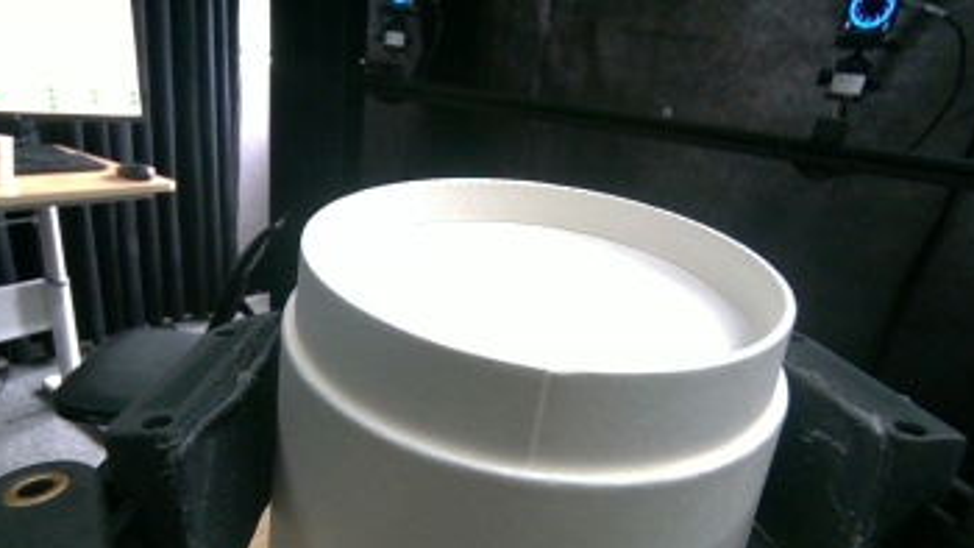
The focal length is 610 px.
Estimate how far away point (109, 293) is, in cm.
213.6
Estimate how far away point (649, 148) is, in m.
1.183
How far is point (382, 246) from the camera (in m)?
0.087
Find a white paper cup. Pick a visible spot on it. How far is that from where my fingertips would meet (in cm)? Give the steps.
Where the fingertips would meet: at (494, 375), depth ≈ 11.4 cm
White paper cup: at (535, 382), depth ≈ 5.6 cm
Forward = object depth − fingertip depth = 5.6 − 11.4 = -5.8 cm
Right of the fingertips ≈ -0.1 cm
Down from the fingertips ≈ -0.3 cm
Distance = √(forward² + right² + down²) = √((-5.8)² + (-0.1)² + (-0.3)²) = 5.8 cm
